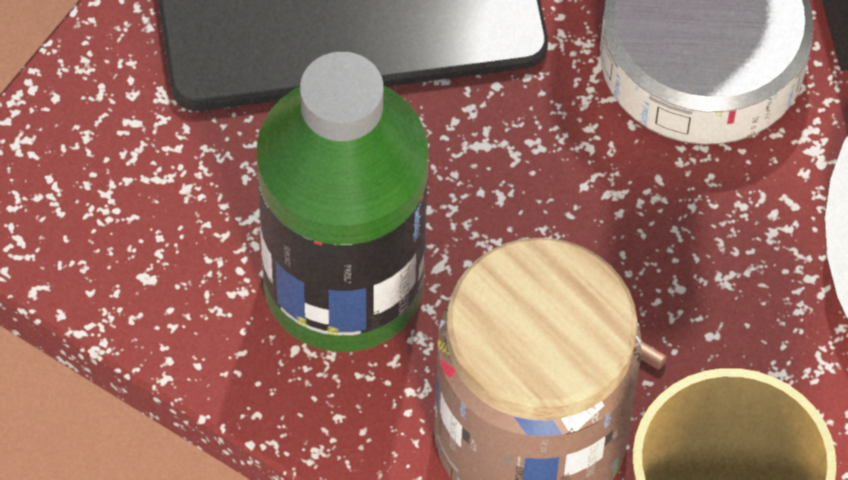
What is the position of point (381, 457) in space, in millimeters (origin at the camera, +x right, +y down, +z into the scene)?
(-17, 85, 1358)

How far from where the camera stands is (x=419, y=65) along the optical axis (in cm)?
143.2

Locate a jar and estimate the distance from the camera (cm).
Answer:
[536, 366], 126.5 cm

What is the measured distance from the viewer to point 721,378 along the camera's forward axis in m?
1.262

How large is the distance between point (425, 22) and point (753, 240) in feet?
0.537

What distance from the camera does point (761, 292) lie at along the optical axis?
1.394m

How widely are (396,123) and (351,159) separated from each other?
24 mm

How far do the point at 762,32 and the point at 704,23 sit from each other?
0.078 feet

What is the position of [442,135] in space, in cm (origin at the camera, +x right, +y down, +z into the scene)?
(0.8, -4.3, 142.6)

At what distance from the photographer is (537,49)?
1.437m

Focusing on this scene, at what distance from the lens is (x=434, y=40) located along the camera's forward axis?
1438mm

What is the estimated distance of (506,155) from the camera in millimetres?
1422

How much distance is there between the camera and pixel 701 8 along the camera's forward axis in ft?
4.645

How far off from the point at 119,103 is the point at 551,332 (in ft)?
0.822

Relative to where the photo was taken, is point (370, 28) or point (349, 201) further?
point (370, 28)

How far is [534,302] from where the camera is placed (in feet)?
4.191

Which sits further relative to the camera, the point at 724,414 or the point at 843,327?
the point at 843,327
